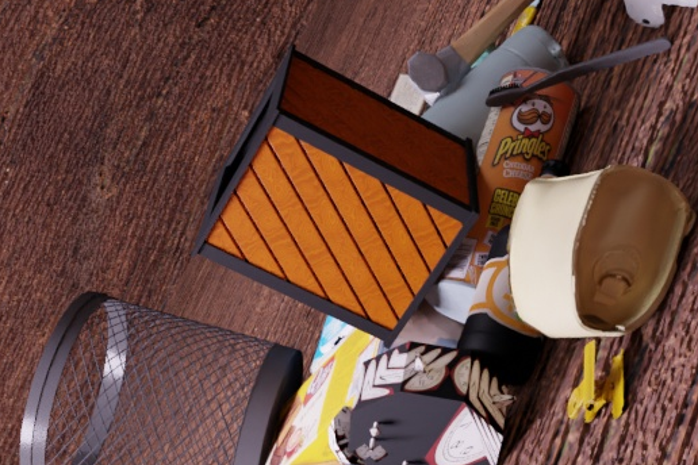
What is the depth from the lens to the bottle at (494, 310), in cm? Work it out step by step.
Edge pixels: (562, 163), (492, 373)
Actual size across the line of sight ≈ 17.0 cm
Size in the image = sqrt((562 - 492)^2 + (373 - 163)^2) = 221 px
Focal length ≈ 1240 px
Depth = focal length * actual size / size in the image = 1240 * 17.0 / 221 = 95.4 cm
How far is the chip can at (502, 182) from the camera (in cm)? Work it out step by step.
Edge pixels: (542, 70), (458, 322)
Actual size across the line of sight ≈ 22.3 cm
Size in the image = sqrt((542 - 458)^2 + (322 - 70)^2) = 266 px
Depth = focal length * actual size / size in the image = 1240 * 22.3 / 266 = 104.0 cm
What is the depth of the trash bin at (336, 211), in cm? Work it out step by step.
Edge pixels: (236, 146), (450, 260)
Actual size across the line of sight ≈ 19.5 cm
Size in the image = sqrt((450 - 236)^2 + (260 - 146)^2) = 242 px
Depth = focal length * actual size / size in the image = 1240 * 19.5 / 242 = 99.9 cm
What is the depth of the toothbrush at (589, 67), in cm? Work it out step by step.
Edge pixels: (485, 102), (671, 45)
Actual size across the line of sight ≈ 16.0 cm
Size in the image = sqrt((671 - 485)^2 + (102 - 45)^2) = 195 px
Depth = focal length * actual size / size in the image = 1240 * 16.0 / 195 = 101.7 cm
